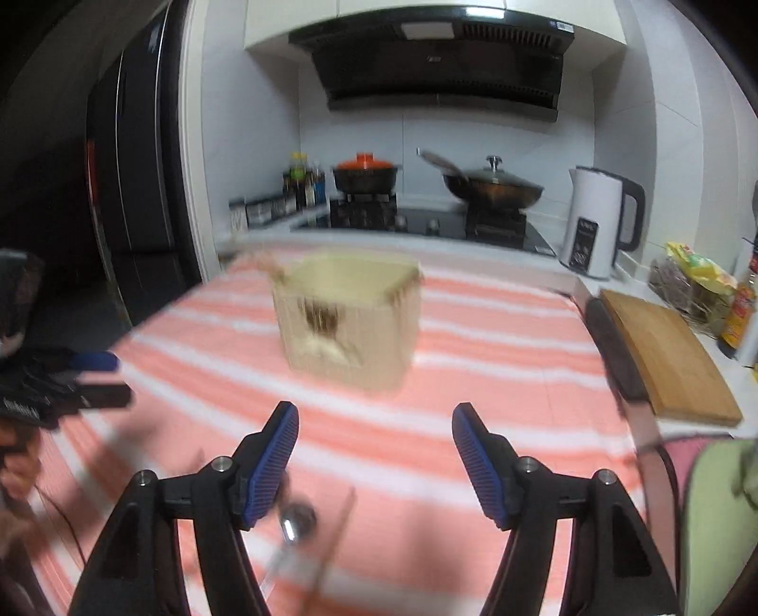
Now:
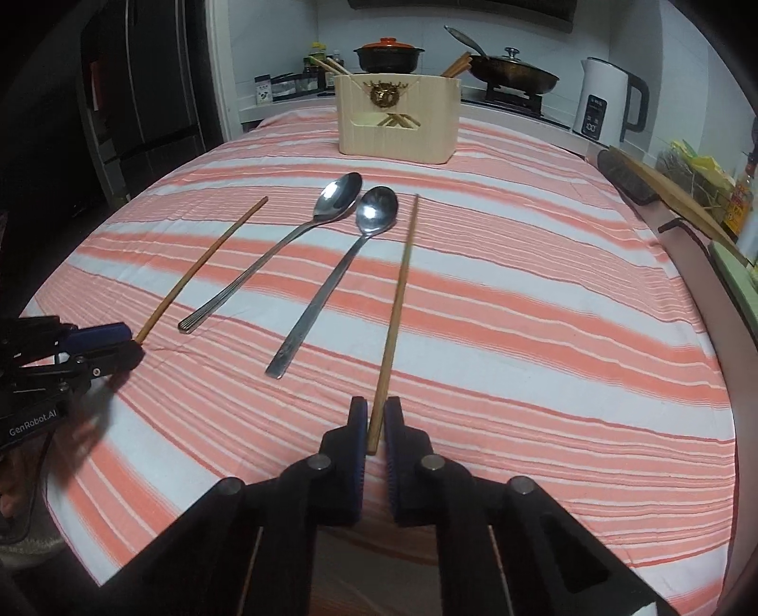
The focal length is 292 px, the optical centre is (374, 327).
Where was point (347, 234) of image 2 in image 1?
[272, 542]
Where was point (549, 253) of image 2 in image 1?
[473, 557]
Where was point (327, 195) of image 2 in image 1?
hidden
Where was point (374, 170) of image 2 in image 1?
[312, 414]
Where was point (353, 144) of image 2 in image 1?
[298, 364]
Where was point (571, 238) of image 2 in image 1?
hidden
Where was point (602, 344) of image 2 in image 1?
out of view
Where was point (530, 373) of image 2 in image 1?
out of view
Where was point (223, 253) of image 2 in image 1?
hidden
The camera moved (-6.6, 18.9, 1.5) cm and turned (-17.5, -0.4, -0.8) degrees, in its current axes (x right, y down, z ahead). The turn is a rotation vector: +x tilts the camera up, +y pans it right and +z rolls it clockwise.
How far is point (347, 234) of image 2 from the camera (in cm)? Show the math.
Same point in image 1: (272, 542)
Lens distortion: too large to triangulate
Depth ≈ 21.9 cm
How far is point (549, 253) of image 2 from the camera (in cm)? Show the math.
Same point in image 1: (473, 557)
Lens distortion: too large to triangulate
Depth ≈ 20.5 cm
